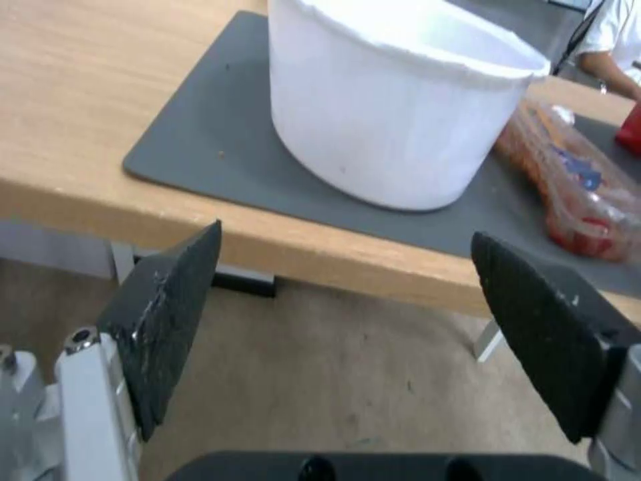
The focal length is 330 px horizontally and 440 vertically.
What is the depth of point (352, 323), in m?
1.165
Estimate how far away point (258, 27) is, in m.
0.461
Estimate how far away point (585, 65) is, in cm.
176.9
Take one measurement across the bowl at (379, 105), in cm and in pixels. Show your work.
Actual size: about 18.1 cm
Edge pixels: (270, 105), (515, 105)
Size in the image = 515 - 270 = 245 px
